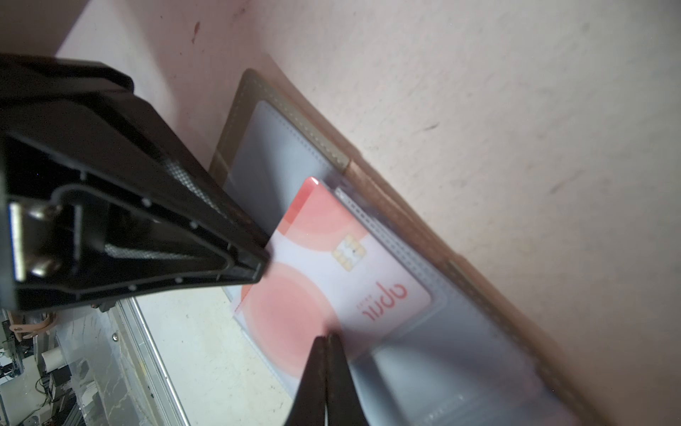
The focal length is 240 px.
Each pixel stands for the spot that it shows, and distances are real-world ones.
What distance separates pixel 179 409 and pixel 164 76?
259 mm

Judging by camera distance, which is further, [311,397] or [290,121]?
[290,121]

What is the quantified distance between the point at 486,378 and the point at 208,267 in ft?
0.33

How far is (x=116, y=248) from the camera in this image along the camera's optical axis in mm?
94

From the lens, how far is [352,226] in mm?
77

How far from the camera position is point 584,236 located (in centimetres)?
5.6

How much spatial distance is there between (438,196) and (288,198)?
56 millimetres

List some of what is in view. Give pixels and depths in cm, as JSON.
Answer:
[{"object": "red-blotched card", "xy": [368, 280], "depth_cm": 7.9}]

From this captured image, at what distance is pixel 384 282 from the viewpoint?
0.08 m

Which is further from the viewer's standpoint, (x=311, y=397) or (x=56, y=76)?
(x=56, y=76)

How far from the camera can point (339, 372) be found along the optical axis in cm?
7.1

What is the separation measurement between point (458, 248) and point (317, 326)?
0.191ft

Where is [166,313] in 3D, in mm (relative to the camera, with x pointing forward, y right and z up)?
(201, -137, -80)

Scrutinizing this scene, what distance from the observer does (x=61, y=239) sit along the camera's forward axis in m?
0.08

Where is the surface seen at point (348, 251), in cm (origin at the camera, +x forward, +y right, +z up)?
(8.0, 0.7, -1.2)

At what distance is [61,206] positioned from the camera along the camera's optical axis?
0.240 ft

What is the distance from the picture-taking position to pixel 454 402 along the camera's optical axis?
7.1cm
